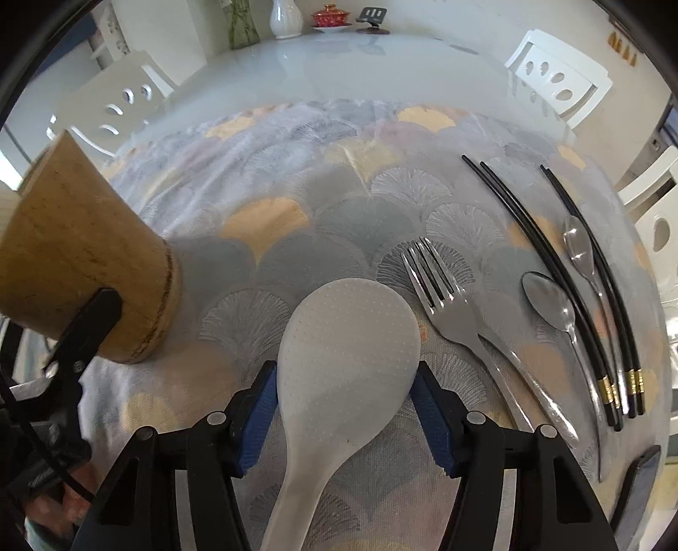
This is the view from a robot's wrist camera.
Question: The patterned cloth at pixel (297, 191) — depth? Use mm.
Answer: Roughly 165 millimetres.

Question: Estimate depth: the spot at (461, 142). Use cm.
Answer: Roughly 18.1 centimetres.

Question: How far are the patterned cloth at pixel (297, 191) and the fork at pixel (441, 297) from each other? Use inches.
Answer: Roughly 4.5 inches.

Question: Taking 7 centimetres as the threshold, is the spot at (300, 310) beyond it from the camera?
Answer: Yes.

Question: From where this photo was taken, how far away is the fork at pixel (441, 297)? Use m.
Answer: Roughly 0.134 metres.

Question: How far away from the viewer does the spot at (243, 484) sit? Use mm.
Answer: Roughly 103 millimetres.

